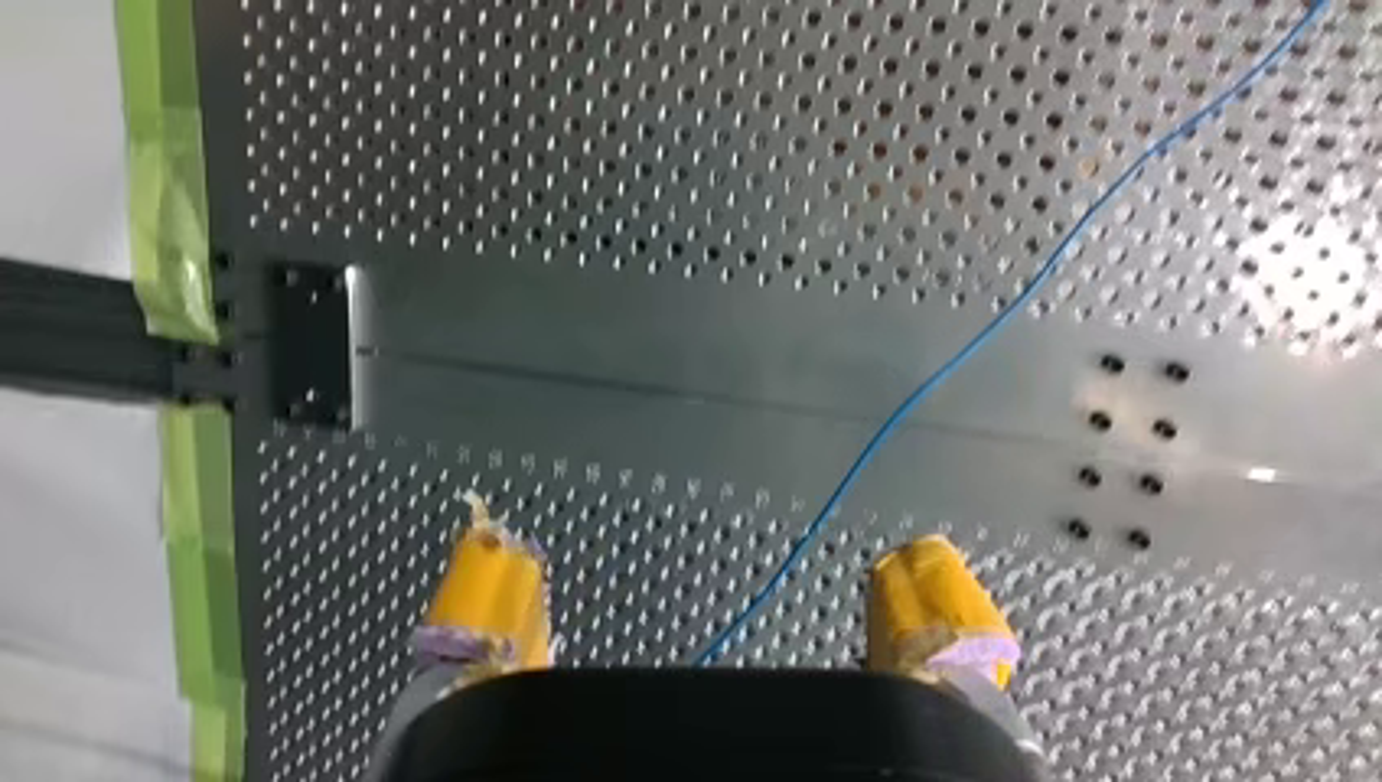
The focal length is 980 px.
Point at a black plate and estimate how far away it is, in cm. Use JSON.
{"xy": [308, 347], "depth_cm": 57.9}
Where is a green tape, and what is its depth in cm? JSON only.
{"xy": [161, 197], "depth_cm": 57.5}
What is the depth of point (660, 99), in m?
0.505
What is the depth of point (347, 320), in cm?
56.9
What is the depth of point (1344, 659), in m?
0.505
